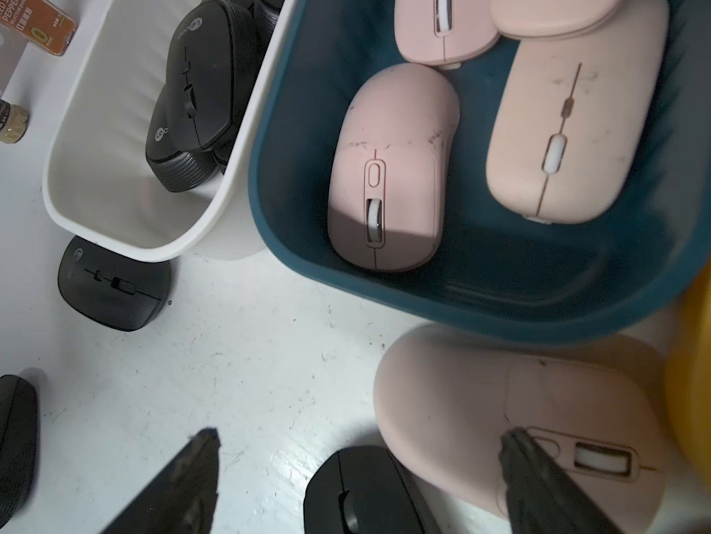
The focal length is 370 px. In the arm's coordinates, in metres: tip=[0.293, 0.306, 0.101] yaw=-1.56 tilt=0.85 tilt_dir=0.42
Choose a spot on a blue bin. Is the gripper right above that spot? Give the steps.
Blue bin: at (518, 279)
Spot straight below the gripper: (419, 418)
Gap right in the image ≈ 0.041 m
Gap up in the image ≈ 0.055 m
Image right, in the arm's axes = (cos(yaw), sin(yaw)) = (cos(-1.56), sin(-1.56)) = (0.011, -1.000)
Image up, in the arm's axes = (-sin(yaw), cos(yaw)) = (1.000, 0.011)
Move = gap right · image right + gap up · image up = 0.041 · (0.011, -1.000) + 0.055 · (1.000, 0.011) = (0.055, -0.040) m
New position = tip + move = (0.293, 0.306) + (0.055, -0.040) = (0.348, 0.266) m
Length of the move = √(0.055² + (-0.040)²) = 0.068 m
Lined up (within 0.02 m)? 0.068 ≥ 0.02, so no
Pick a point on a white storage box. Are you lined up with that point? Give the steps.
White storage box: at (107, 199)
Spot straight below the gripper: (419, 418)
Gap right in the image ≈ -0.215 m
Gap up in the image ≈ 0.117 m
Image right, in the arm's axes = (cos(yaw), sin(yaw)) = (cos(-1.56), sin(-1.56)) = (0.011, -1.000)
Image up, in the arm's axes = (-sin(yaw), cos(yaw)) = (1.000, 0.011)
Move = gap right · image right + gap up · image up = -0.215 · (0.011, -1.000) + 0.117 · (1.000, 0.011) = (0.115, 0.216) m
New position = tip + move = (0.293, 0.306) + (0.115, 0.216) = (0.408, 0.522) m
Length of the move = √(0.115² + 0.216²) = 0.245 m
Lined up (within 0.02 m)? 0.245 ≥ 0.02, so no
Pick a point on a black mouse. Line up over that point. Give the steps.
Black mouse: at (372, 527)
Spot straight below the gripper: (419, 418)
Gap right in the image ≈ -0.024 m
Gap up in the image ≈ -0.040 m
Image right, in the arm's axes = (cos(yaw), sin(yaw)) = (cos(-1.56), sin(-1.56)) = (0.011, -1.000)
Image up, in the arm's axes = (-sin(yaw), cos(yaw)) = (1.000, 0.011)
Move = gap right · image right + gap up · image up = -0.024 · (0.011, -1.000) + (-0.040) · (1.000, 0.011) = (-0.040, 0.024) m
New position = tip + move = (0.293, 0.306) + (-0.040, 0.024) = (0.253, 0.330) m
Length of the move = √((-0.040)² + 0.024²) = 0.047 m
Lined up already (within 0.02 m)? 0.047 ≥ 0.02, so no
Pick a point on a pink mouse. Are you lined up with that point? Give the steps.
Pink mouse: at (402, 117)
Spot straight below the gripper: (419, 418)
Gap right in the image ≈ -0.002 m
Gap up in the image ≈ 0.122 m
Image right, in the arm's axes = (cos(yaw), sin(yaw)) = (cos(-1.56), sin(-1.56)) = (0.011, -1.000)
Image up, in the arm's axes = (-sin(yaw), cos(yaw)) = (1.000, 0.011)
Move = gap right · image right + gap up · image up = -0.002 · (0.011, -1.000) + 0.122 · (1.000, 0.011) = (0.122, 0.003) m
New position = tip + move = (0.293, 0.306) + (0.122, 0.003) = (0.415, 0.309) m
Length of the move = √(0.122² + 0.003²) = 0.122 m
Lined up (within 0.02 m)? 0.122 ≥ 0.02, so no
